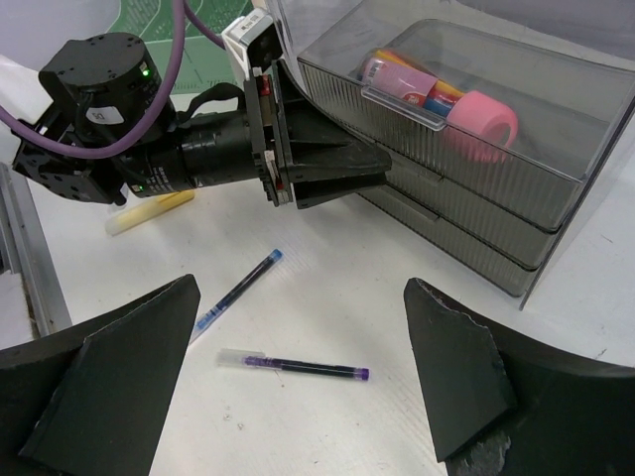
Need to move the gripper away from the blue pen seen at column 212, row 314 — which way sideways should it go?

Right

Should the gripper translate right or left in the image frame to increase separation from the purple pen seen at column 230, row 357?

Right

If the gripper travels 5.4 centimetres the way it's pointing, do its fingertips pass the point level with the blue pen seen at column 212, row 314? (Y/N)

N

